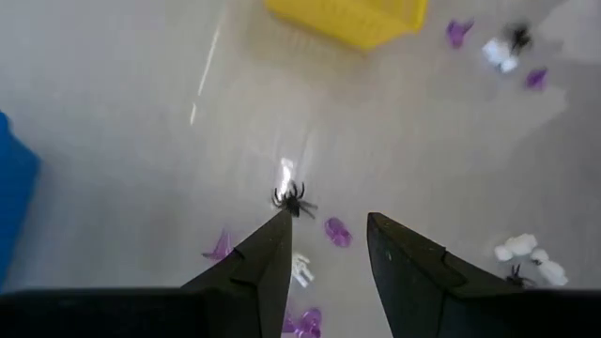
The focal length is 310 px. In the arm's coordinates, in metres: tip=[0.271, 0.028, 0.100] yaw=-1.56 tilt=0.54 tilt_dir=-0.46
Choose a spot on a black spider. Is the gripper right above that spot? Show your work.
Black spider: pixel (295, 199)
Going straight down, the gripper lands at: (277, 218)
Offset right in the image ~ 0.013 m
Offset up in the image ~ 0.014 m
Image right, in the arm's axes = (cos(yaw), sin(yaw)) = (cos(-1.56), sin(-1.56)) = (0.011, -1.000)
Image up, in the arm's axes = (-sin(yaw), cos(yaw)) = (1.000, 0.011)
Move = offset right * image right + offset up * image up = 0.013 * (0.011, -1.000) + 0.014 * (1.000, 0.011) = (0.014, -0.013) m
Goal = tip + move = (0.271, 0.028) + (0.014, -0.013) = (0.285, 0.015) m
Length of the move = sqrt(0.014**2 + (-0.013)**2) = 0.019 m
Lined up (within 0.02 m)? 0.019 < 0.02, so yes
